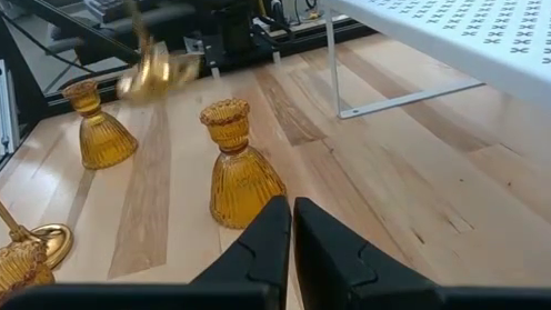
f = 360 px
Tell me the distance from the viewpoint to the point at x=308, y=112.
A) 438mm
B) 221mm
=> A
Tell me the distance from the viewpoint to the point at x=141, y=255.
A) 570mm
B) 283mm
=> B
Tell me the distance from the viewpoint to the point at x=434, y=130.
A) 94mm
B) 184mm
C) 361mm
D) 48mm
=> C
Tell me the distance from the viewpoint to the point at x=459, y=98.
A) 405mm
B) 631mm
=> A
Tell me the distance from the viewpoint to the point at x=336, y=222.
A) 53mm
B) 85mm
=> B
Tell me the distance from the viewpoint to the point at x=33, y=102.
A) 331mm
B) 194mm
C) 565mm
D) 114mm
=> C
